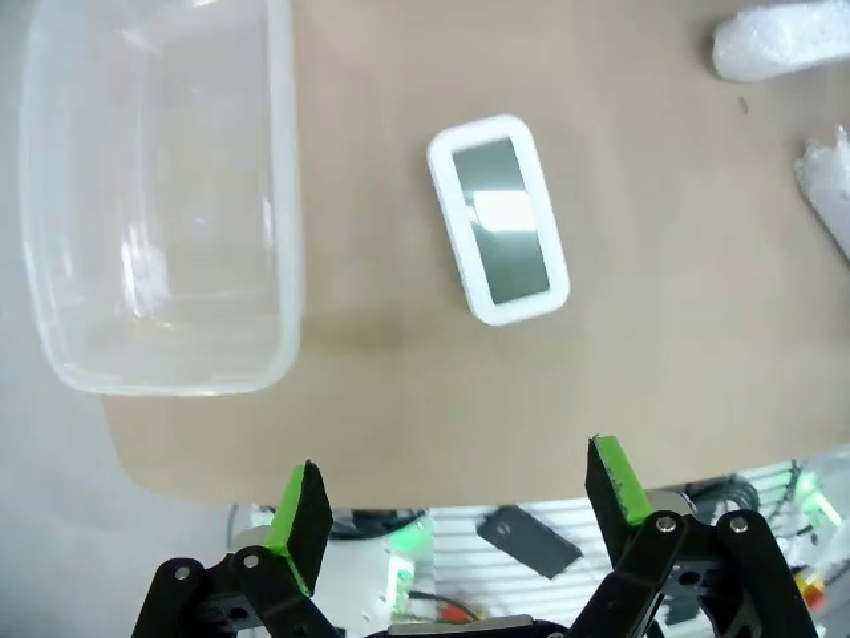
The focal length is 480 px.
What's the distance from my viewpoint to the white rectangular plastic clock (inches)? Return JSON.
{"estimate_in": 11.8}
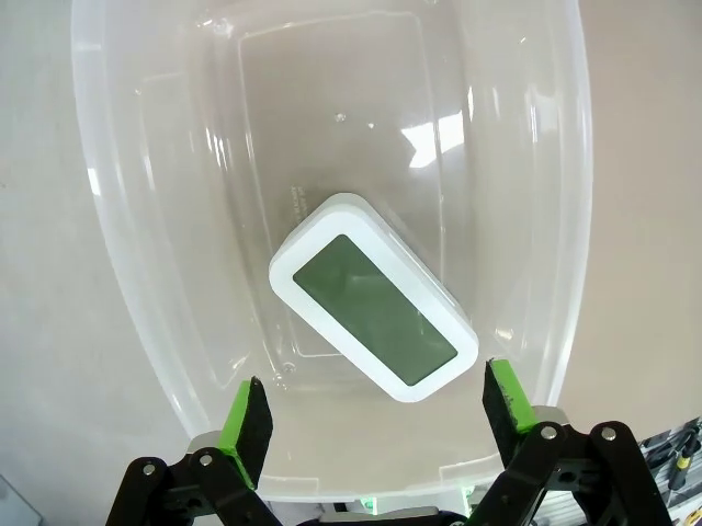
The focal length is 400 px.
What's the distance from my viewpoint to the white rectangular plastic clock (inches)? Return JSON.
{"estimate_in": 8.7}
